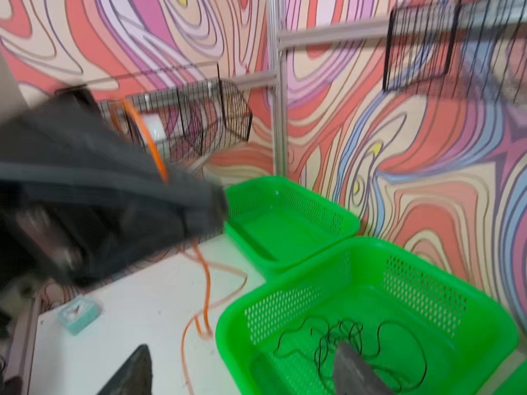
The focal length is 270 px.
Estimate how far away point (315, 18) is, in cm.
62.9
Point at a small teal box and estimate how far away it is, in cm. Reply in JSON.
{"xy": [77, 316], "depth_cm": 55.2}
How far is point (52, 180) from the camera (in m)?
0.083
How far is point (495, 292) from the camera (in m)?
0.468
